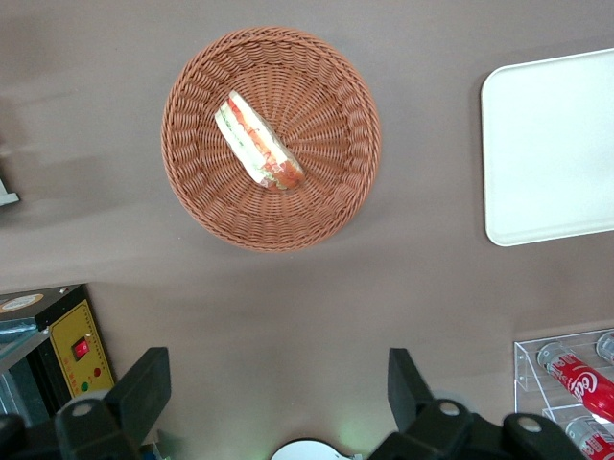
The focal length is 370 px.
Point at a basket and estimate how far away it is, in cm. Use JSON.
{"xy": [327, 193], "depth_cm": 55.4}
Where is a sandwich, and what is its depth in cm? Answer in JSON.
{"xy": [257, 143], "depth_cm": 44.7}
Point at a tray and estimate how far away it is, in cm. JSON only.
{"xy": [556, 143], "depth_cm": 54.9}
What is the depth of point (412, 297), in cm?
61.3
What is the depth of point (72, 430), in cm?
9.6
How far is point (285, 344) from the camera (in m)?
0.633
